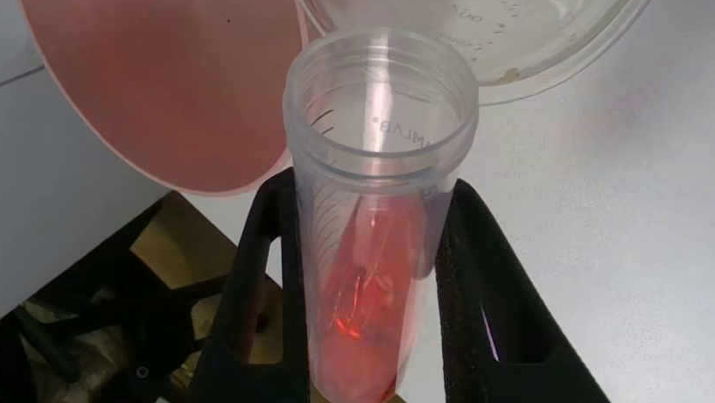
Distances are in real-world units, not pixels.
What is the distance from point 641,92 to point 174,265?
2.044 meters

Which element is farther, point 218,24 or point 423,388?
point 423,388

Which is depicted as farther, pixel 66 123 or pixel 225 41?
pixel 66 123

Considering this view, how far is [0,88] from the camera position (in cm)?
37.3

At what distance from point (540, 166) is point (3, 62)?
0.342 metres

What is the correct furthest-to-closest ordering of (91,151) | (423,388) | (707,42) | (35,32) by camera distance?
1. (91,151)
2. (423,388)
3. (35,32)
4. (707,42)

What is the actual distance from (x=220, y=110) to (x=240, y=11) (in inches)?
1.88

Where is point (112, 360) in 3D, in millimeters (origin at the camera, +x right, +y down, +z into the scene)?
(-451, 292, 1003)

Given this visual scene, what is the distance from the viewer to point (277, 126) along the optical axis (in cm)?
25.8

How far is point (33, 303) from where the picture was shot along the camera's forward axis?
0.914 metres

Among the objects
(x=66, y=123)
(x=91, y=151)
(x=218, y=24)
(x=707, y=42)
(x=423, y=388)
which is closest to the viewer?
(x=707, y=42)

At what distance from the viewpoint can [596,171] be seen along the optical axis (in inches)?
9.37

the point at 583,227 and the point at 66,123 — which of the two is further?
the point at 66,123

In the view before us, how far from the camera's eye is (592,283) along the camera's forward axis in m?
0.267

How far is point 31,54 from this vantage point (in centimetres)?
37.7

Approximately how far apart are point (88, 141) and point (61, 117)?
0.228ft

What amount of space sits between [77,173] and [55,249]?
14.1cm

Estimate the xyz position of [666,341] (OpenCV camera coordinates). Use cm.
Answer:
(14.0, 6.3, 26.3)

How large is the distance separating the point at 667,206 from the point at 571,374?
181mm

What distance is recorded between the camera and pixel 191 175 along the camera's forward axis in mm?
250

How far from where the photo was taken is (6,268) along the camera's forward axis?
56.6 centimetres

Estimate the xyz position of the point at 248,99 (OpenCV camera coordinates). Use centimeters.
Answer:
(-5.4, -5.0, 27.4)

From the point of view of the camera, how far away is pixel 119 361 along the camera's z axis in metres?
1.011
